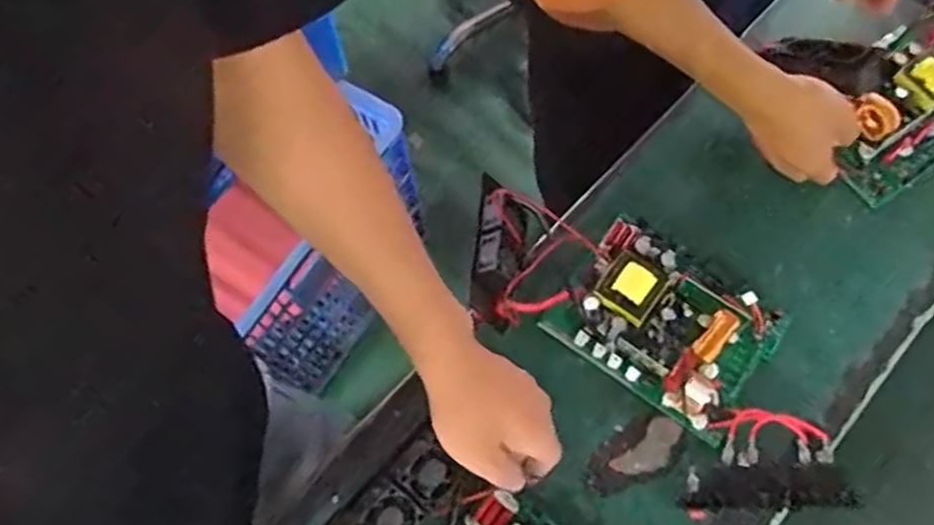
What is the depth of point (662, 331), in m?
0.54
